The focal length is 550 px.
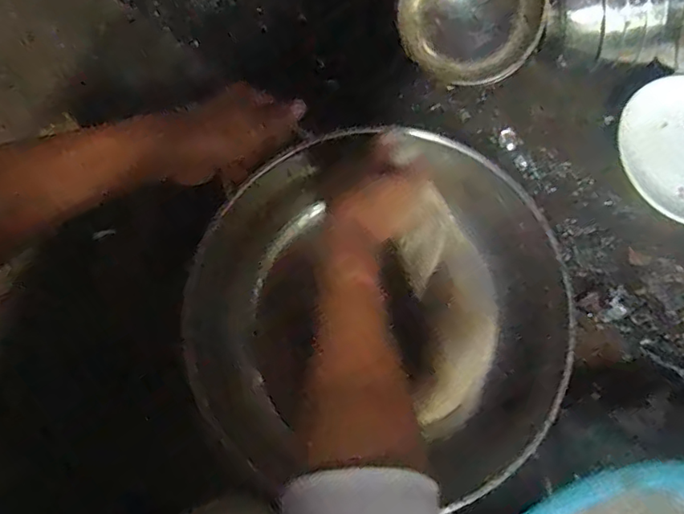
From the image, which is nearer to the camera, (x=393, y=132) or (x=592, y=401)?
(x=393, y=132)

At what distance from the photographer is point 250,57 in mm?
660

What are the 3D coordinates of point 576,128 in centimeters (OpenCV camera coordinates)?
(23.5, -12.8, 53.5)

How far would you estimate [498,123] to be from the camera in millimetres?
563

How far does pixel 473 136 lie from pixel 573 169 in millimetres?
108

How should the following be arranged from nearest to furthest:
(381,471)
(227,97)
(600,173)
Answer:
(381,471) < (227,97) < (600,173)

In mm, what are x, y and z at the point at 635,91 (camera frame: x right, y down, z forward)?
(282, -159, 509)

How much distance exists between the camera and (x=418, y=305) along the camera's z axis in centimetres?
58.7

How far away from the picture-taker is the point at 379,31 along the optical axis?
60.4 centimetres

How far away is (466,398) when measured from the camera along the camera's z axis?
1.823 ft

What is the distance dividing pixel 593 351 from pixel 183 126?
451 mm

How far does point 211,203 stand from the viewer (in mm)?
507

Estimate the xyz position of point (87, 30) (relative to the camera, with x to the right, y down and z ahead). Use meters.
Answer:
(-0.321, -0.287, 0.707)

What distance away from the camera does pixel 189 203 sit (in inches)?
19.60

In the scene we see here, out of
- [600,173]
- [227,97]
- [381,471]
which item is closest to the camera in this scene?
[381,471]

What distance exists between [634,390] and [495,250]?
20.3 centimetres

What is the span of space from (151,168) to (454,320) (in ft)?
1.080

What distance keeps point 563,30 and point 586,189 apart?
6.17 inches

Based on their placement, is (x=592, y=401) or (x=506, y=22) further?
(x=592, y=401)

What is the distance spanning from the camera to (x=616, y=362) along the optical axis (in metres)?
0.558

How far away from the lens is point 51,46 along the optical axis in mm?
723

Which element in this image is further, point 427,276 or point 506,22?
point 427,276

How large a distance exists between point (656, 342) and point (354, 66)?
43.8cm
